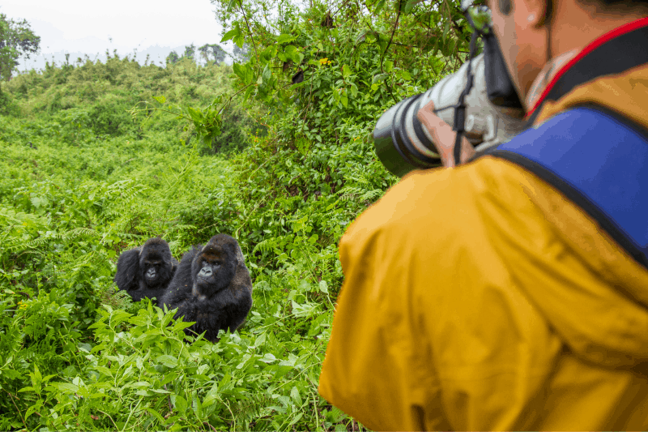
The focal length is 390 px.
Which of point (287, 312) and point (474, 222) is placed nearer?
point (474, 222)

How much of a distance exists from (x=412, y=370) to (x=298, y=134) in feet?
11.9

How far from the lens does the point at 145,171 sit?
6957 millimetres

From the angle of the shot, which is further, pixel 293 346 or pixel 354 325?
pixel 293 346

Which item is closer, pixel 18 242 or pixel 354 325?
pixel 354 325

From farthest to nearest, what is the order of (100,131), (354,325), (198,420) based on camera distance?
(100,131) > (198,420) > (354,325)

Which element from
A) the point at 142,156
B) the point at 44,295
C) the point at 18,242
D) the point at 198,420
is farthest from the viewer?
the point at 142,156

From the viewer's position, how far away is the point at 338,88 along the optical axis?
295 centimetres

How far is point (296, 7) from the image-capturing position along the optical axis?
4.31m

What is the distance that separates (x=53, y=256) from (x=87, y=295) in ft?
1.43

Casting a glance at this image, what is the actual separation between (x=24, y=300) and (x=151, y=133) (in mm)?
9909

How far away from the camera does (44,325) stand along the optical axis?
6.96ft

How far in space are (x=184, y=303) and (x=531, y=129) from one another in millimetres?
2953

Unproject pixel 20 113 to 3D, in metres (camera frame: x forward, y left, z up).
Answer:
(12.91, 9.97, 3.35)

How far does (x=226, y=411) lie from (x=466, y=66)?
1.22 meters

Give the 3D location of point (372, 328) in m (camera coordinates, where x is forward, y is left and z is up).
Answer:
(0.46, -0.06, -0.13)

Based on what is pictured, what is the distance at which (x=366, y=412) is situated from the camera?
50cm

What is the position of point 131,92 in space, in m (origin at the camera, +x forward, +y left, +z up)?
(14.30, 7.00, 4.48)

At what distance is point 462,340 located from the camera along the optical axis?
420 millimetres

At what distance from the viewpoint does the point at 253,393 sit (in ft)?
4.42

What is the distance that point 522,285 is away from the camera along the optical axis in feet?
1.32

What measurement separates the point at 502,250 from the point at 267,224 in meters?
3.37

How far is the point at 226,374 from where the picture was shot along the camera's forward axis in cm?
123
